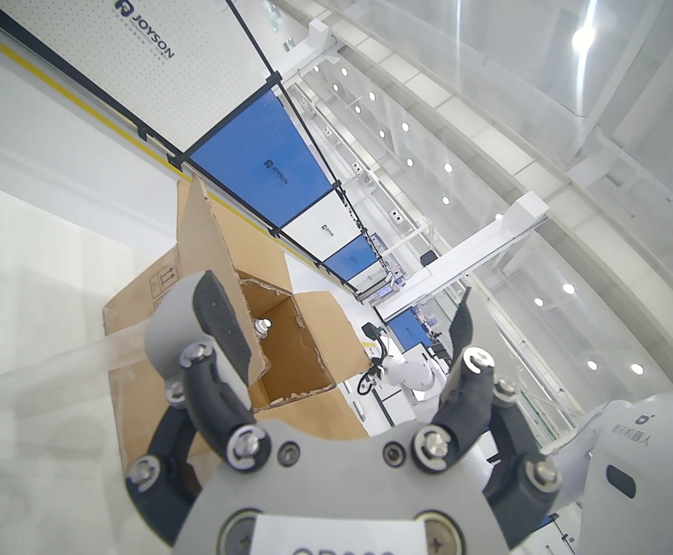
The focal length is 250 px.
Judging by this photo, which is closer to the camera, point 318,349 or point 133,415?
point 133,415

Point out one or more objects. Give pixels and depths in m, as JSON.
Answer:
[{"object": "box", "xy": [295, 336], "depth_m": 0.577}]

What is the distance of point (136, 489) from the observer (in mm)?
61

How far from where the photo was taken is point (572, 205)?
4.295 m

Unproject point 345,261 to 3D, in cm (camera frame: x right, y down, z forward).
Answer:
(7.6, -29.1, 464.3)

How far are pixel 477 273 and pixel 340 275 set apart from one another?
3985mm

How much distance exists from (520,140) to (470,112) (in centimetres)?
116.8

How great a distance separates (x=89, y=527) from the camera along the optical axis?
0.691 ft

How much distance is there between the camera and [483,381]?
7.6cm

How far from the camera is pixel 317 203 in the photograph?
3177mm

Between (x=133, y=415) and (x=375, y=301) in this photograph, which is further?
(x=375, y=301)

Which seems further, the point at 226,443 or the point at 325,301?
the point at 325,301

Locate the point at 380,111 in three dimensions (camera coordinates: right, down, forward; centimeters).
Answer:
(106.5, -457.2, 677.7)

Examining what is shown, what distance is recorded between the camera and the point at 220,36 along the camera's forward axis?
1.543 meters

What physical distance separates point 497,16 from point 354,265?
456.2 cm

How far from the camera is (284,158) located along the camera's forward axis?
248.1cm

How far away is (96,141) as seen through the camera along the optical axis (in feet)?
4.658

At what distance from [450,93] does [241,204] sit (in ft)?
17.014
